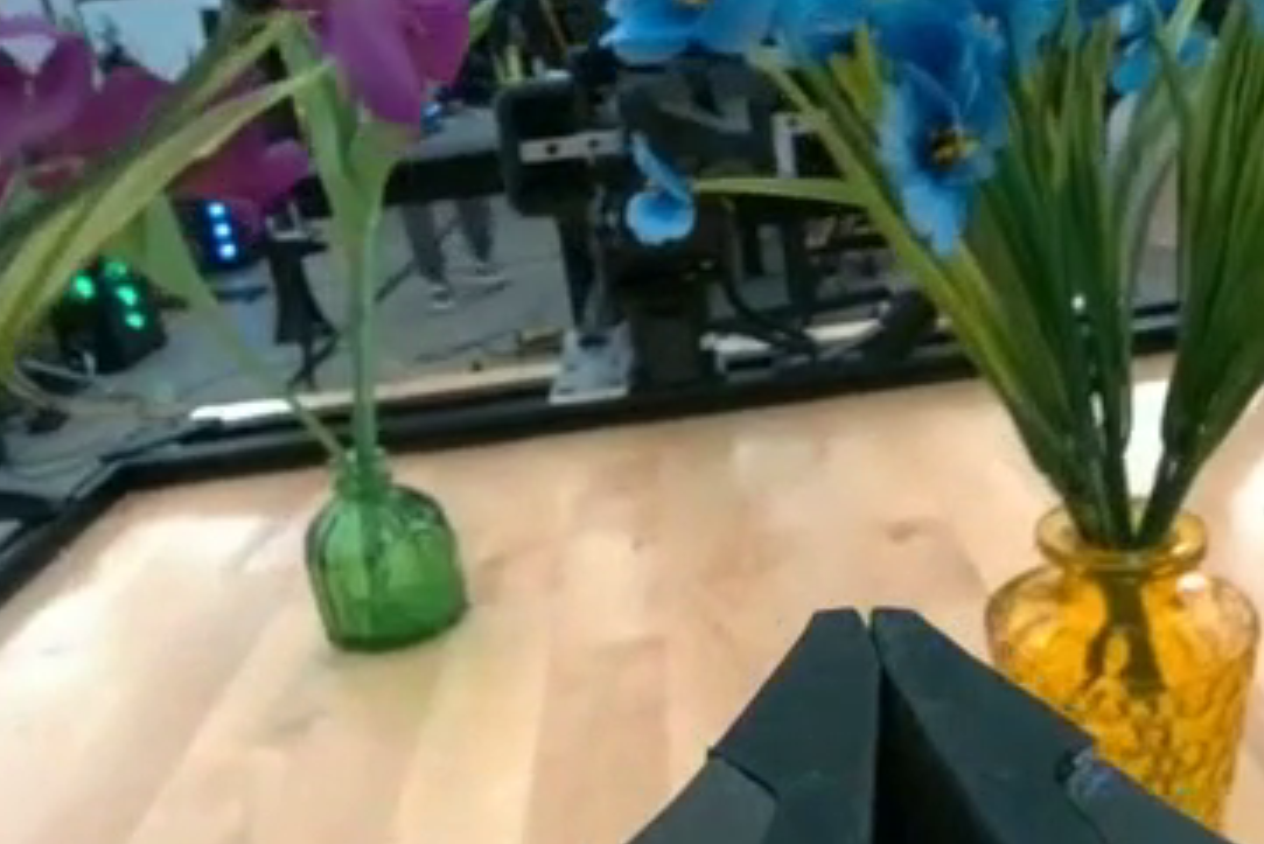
Looking from the camera, where would a wedge on the green vase at pixel [379, 541] stop it from drifting sideways into the yellow vase at pixel [1125, 632], right or left?
Right.

If this photo were mirrored by mistake, on which side of the yellow vase at pixel [1125, 632] would the green vase at pixel [379, 541] appear, right or left?
Right.

Suppose a depth sensor's output is colored so far things are bright and near things are dark. Which of the yellow vase at pixel [1125, 632] or the green vase at pixel [379, 541] shows up brighter?
The green vase.

